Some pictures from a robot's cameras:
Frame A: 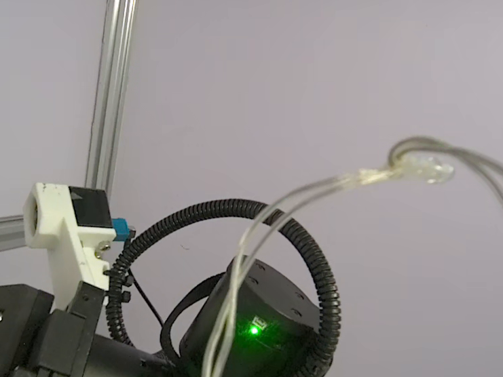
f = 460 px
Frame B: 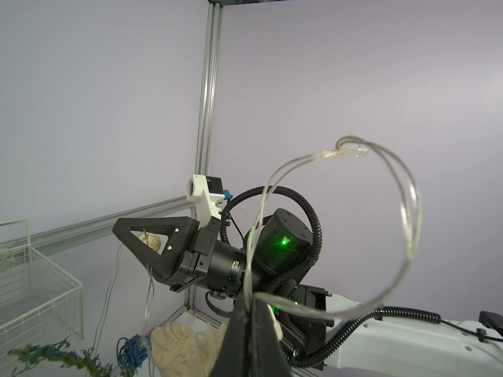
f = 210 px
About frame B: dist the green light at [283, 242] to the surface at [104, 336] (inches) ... 22.4
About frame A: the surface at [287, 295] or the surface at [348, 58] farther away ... surface at [348, 58]
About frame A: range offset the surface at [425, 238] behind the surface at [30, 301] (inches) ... 14.2
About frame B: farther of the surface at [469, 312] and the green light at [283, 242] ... surface at [469, 312]
